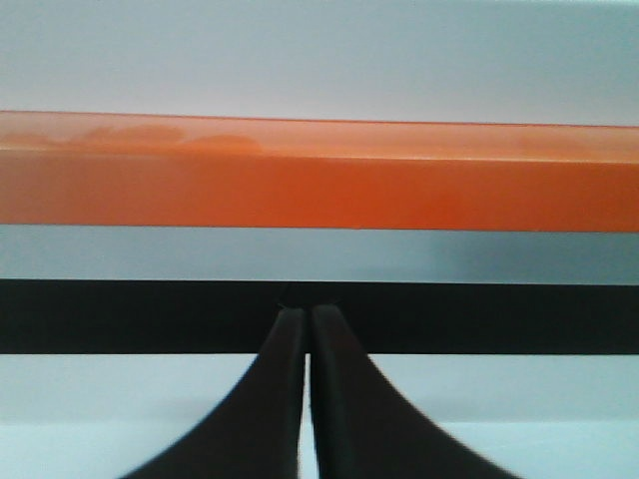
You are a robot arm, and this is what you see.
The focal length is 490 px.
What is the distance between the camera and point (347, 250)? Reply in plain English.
Point (347, 250) is at a depth of 6.9 in.
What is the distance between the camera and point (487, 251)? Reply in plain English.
Point (487, 251) is at a depth of 7.1 in.
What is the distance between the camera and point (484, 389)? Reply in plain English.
Point (484, 389) is at a depth of 7.6 in.
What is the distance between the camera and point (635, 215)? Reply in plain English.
Point (635, 215) is at a depth of 5.5 in.
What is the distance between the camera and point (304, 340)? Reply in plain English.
Point (304, 340) is at a depth of 3.9 in.
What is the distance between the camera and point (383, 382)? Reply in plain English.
Point (383, 382) is at a depth of 3.3 in.
